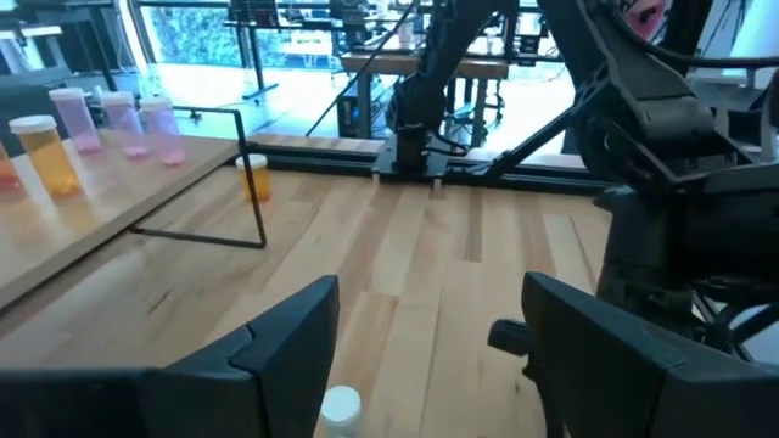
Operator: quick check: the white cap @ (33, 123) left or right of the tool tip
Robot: Left, that's it.
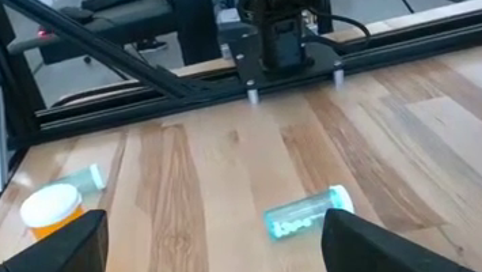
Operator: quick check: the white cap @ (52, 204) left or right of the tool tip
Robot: Left, that's it.
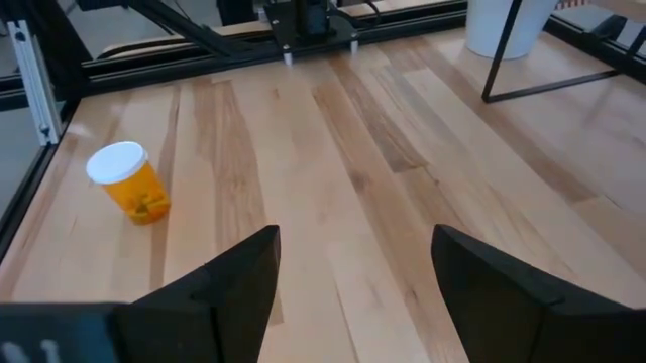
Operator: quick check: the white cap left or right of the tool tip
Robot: Left, that's it.
